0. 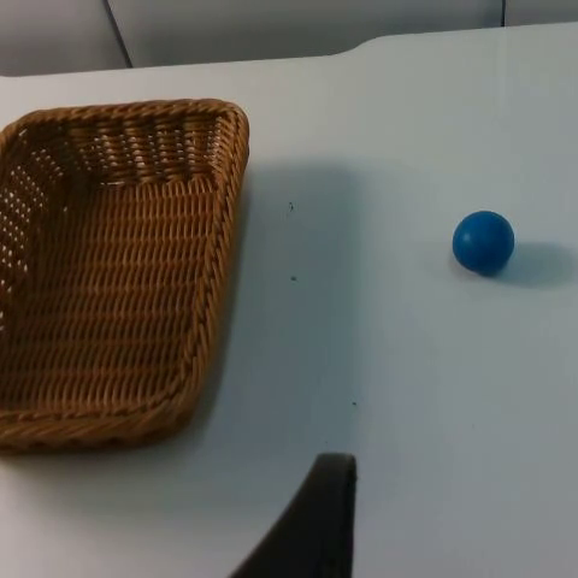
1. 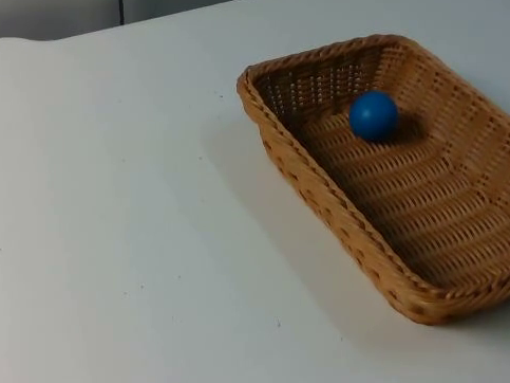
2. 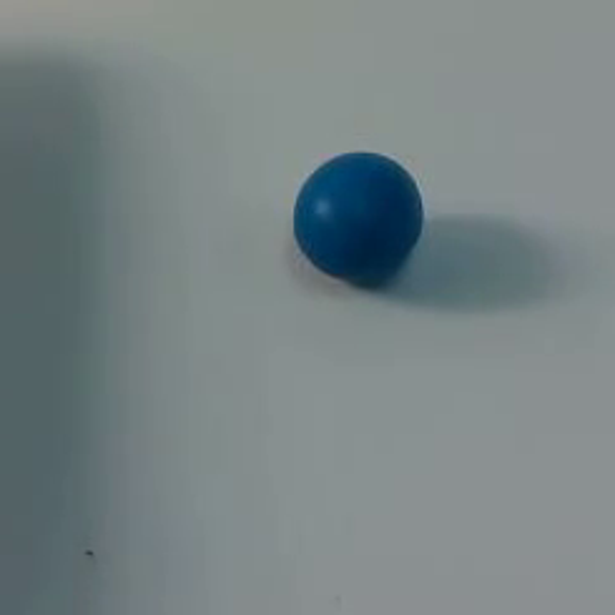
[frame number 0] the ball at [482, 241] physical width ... 4.2 cm
